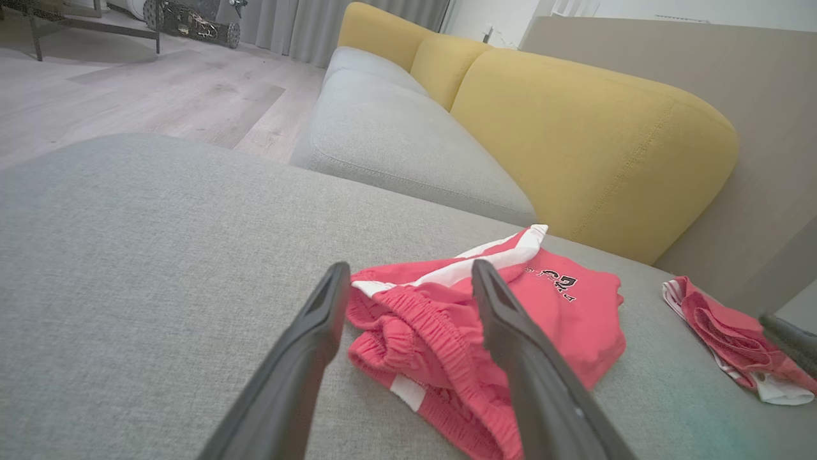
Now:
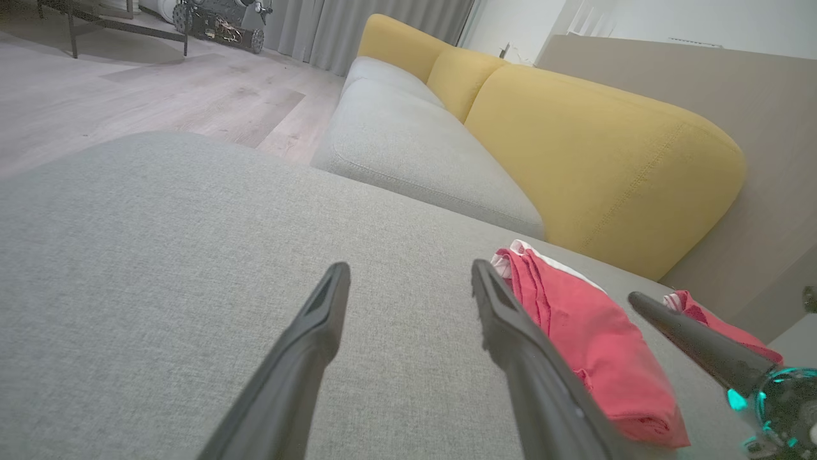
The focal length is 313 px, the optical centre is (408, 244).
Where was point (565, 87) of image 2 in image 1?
[551, 70]
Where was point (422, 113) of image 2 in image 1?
[406, 102]
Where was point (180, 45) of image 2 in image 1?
[152, 42]
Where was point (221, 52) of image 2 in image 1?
[196, 48]
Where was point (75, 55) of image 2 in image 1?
[39, 57]
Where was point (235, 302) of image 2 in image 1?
[194, 327]
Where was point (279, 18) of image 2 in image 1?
[255, 11]
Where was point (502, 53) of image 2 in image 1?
[485, 38]
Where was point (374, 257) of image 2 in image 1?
[356, 262]
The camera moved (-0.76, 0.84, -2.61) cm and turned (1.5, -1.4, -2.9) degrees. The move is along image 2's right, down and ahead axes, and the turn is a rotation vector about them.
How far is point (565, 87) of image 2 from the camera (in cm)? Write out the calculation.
Match in image 1: (551, 70)
Lens distortion: small
With the camera's turn undone = (551, 70) rotated by (-1.5, 1.4, 2.9) degrees = (567, 86)
Shift in x = 567 - 565 = 2 px, too small to triangulate
Estimated depth: about 95.1 cm
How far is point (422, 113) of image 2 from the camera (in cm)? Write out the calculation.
Match in image 1: (406, 102)
Lens distortion: small
With the camera's turn undone = (406, 102) rotated by (-1.5, 1.4, 2.9) degrees = (421, 112)
Shift in x = 421 - 422 = -1 px, too small to triangulate
Estimated depth: about 110.6 cm
